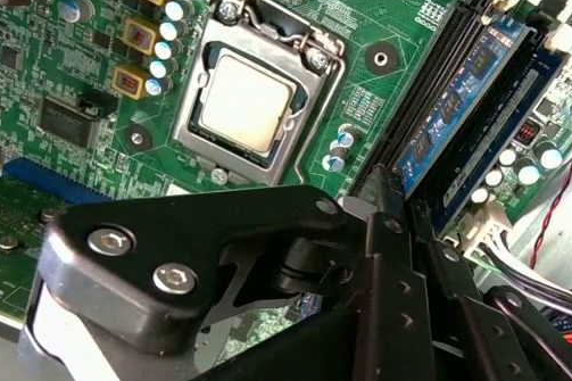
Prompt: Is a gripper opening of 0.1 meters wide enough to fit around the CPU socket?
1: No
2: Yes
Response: 2

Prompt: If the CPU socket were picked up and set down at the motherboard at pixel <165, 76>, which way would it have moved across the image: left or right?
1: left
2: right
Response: 1

